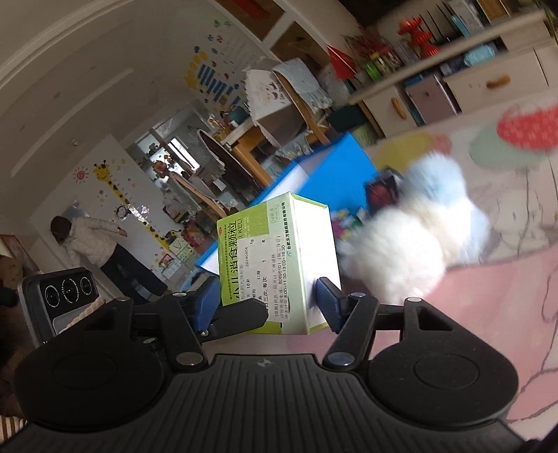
which is deeper the green medicine box located at 279,264 or the dark faceted puzzle located at 379,192
the dark faceted puzzle

quick check: the surface at 193,46 or the surface at 369,9 closer to cam?
the surface at 369,9

Which of the surface at 224,49 and the surface at 119,190 is at the front, depth-wise?
the surface at 224,49

camera to the surface at 410,256 longer than camera to the surface at 198,34?
no

What's the depth to the surface at 449,178?
15.3 cm

